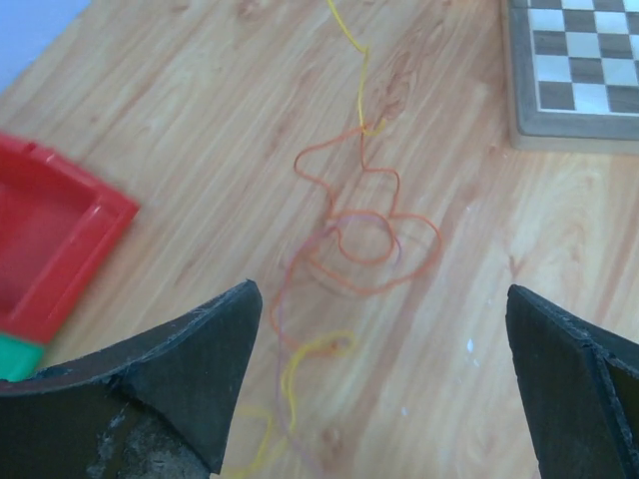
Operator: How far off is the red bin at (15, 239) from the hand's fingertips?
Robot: Distance from the fingertips to the red bin at (15, 239): 37 cm.
